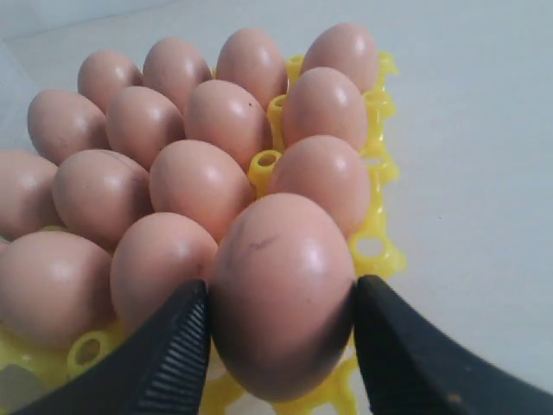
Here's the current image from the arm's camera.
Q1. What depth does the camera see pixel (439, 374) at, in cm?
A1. About 7.1 cm

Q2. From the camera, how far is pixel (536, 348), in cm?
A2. About 16.8 cm

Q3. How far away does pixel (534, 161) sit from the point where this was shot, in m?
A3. About 0.233 m

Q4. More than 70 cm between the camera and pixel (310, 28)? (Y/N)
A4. N

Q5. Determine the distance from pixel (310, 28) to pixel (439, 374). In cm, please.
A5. About 36.2 cm

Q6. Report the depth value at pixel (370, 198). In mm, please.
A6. About 170 mm

